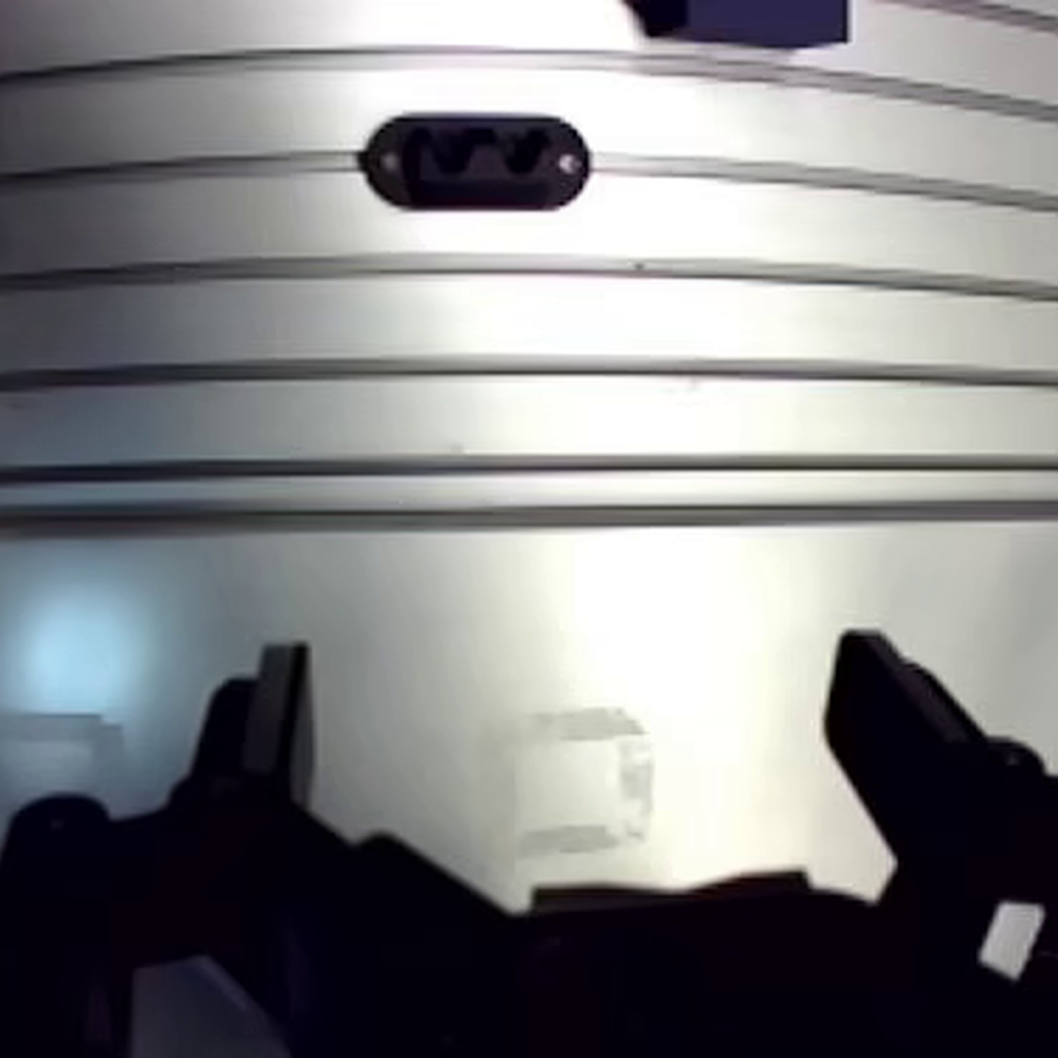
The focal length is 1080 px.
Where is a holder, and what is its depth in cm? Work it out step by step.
Location: (474, 158)
Opposite edges: (358, 161), (589, 161)
Size in pixels = 589 - 358 = 231 px
Physical size ≈ 10.7 cm
Distance from the camera = focal length × physical size / size in pixels = 1080 × 10.7 / 231 = 50.0 cm
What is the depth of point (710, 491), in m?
0.546
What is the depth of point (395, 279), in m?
0.503
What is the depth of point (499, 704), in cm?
57.9
